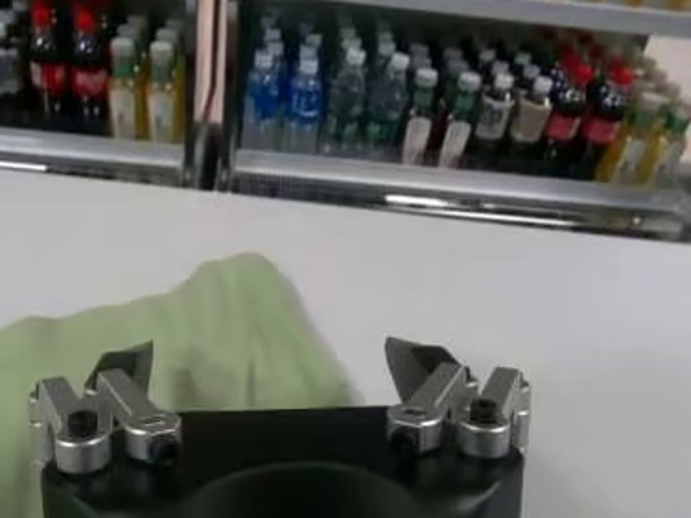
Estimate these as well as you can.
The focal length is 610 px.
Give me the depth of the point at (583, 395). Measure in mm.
Estimated at 252 mm.
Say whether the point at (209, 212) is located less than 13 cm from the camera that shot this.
No
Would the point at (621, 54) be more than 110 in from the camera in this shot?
No
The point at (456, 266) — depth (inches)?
Around 12.0 in.
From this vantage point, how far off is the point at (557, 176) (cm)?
124.8 cm, roughly.
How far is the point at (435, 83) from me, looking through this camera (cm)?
I'd say 118.7 cm.
